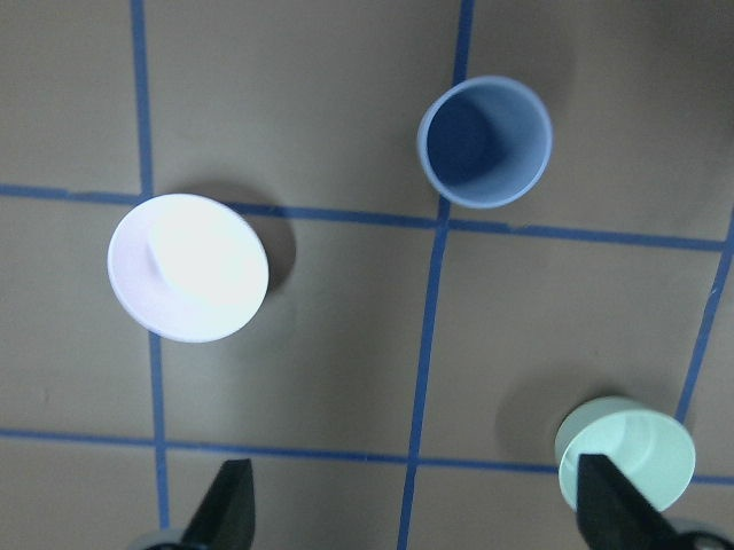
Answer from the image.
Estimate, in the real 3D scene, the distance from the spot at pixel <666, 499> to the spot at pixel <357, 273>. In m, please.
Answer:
0.360 m
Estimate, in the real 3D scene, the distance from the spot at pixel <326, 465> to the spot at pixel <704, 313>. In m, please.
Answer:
0.391 m
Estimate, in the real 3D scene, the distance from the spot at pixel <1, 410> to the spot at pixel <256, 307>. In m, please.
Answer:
0.305 m
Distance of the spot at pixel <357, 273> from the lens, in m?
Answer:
Looks like 0.493 m.
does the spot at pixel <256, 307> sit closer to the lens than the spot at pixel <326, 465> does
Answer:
Yes.
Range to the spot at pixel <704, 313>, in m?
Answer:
Looks like 0.483 m.
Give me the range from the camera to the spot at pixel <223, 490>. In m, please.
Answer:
That's 0.126 m.
